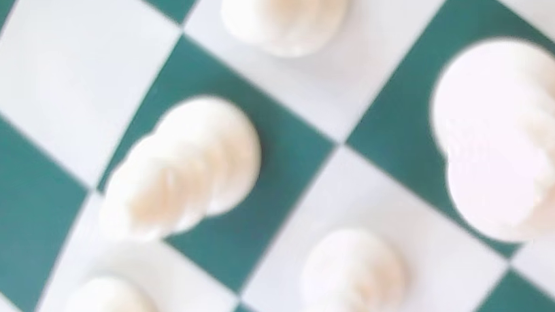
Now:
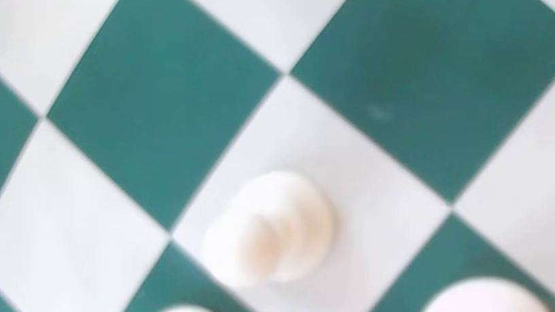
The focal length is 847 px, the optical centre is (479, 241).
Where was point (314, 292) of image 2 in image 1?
[329, 67]
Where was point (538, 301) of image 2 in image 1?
[554, 59]
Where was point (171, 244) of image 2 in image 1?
[183, 37]
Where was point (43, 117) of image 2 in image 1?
out of view
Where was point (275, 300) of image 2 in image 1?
[290, 79]
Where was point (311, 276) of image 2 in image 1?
[325, 52]
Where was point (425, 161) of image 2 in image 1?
out of view
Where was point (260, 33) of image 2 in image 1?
out of view
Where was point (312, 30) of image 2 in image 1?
out of view
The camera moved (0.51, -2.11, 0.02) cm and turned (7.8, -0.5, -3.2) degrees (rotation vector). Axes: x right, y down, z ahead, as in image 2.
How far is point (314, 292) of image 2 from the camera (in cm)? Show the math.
Same point in image 1: (329, 67)
Lens distortion: too large to triangulate
Depth: about 14.6 cm
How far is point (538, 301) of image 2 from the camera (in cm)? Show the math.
Same point in image 1: (554, 59)
Lens distortion: too large to triangulate
Depth: about 14.4 cm
